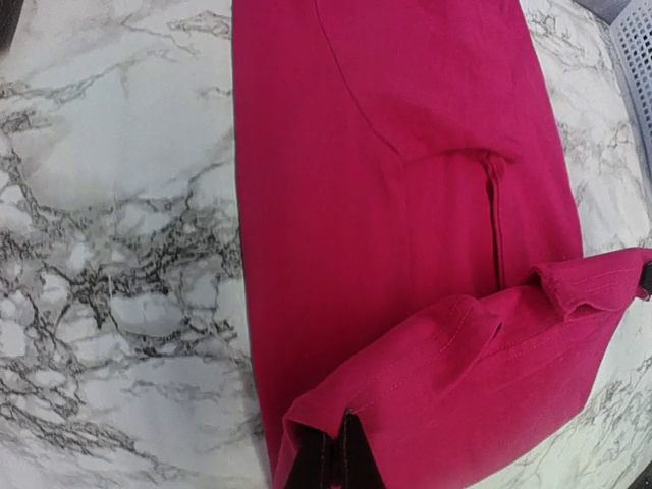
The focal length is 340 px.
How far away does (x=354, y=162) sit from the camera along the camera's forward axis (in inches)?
7.26

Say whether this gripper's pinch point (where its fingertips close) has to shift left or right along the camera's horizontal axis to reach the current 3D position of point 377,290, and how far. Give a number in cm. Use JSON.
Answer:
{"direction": "right", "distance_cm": 2.3}

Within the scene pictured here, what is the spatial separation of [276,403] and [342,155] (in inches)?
5.44

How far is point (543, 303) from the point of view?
0.550ft

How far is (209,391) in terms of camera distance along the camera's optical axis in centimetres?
16.2

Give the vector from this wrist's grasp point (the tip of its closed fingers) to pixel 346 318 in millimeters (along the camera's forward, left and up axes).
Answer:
(84, -7, 18)

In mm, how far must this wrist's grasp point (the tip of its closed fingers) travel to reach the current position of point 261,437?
98

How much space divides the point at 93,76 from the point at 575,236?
0.36m

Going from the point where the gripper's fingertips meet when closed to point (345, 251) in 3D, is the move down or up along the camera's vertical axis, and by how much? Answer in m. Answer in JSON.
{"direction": "up", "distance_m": 0.053}

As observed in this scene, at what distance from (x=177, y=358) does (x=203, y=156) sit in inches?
4.17

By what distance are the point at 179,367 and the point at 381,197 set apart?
14.2 centimetres

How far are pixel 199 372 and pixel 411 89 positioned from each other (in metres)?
0.20

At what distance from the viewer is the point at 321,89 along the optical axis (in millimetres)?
182

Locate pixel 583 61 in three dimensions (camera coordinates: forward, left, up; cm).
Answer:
(28.5, -29.3, 22.2)

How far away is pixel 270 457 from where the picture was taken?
0.545 feet

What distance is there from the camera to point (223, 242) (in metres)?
0.17

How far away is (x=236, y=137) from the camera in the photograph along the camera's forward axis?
0.17 m

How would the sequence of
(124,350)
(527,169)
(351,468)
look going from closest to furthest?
1. (351,468)
2. (124,350)
3. (527,169)

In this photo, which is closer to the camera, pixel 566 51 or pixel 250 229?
pixel 250 229

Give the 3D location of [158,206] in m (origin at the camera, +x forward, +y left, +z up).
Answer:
(0.161, 0.090, 0.023)

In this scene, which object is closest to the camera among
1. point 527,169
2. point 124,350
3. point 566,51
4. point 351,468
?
point 351,468

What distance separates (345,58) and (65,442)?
11.15 inches

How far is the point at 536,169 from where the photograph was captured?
224mm

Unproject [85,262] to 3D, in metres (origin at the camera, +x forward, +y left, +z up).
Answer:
(0.147, 0.129, -0.006)

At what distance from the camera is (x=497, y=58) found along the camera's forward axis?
223 millimetres

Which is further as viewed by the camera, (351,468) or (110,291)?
(110,291)
